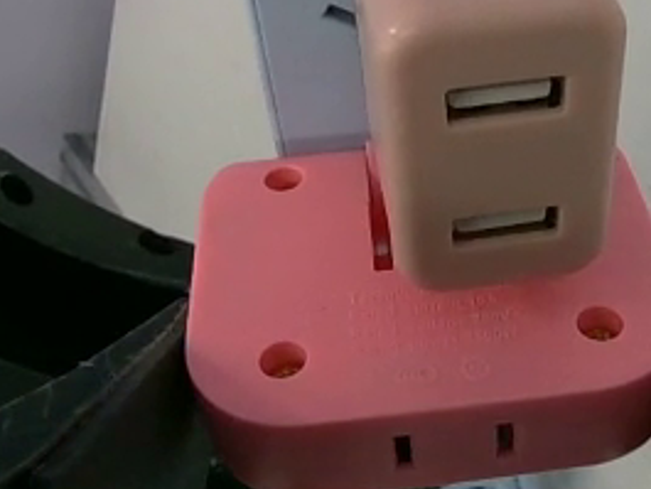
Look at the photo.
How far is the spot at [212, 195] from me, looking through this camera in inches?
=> From the viewpoint of this photo, the spot at [212, 195] is 5.7 inches away.
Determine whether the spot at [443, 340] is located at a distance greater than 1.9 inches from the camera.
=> yep
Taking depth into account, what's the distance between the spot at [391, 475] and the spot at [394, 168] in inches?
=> Going straight from the spot at [391, 475] to the spot at [394, 168] covers 1.6 inches.
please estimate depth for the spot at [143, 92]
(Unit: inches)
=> The camera sees the spot at [143, 92] at a depth of 24.2 inches.
